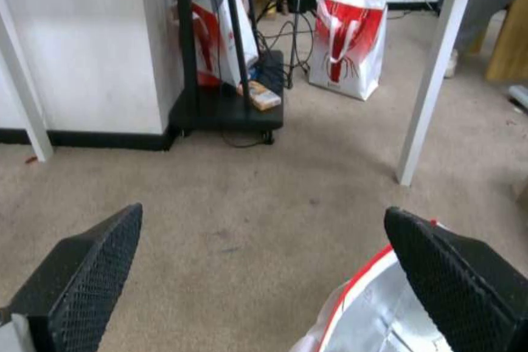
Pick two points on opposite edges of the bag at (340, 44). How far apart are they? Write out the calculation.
Real size ~ 30.4 cm
Edges: (314, 41), (383, 49)
Apparent size = sqrt((383 - 314)**2 + (49 - 41)**2) = 69 px
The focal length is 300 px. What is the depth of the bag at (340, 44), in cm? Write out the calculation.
Distance = focal length * real size / apparent size = 300 * 30.4 / 69 = 132.2 cm
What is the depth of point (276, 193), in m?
0.89
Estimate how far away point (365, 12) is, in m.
1.19
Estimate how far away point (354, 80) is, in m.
1.29
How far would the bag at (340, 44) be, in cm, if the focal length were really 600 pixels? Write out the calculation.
Distance = focal length * real size / apparent size = 600 * 30.4 / 69 = 264.3 cm
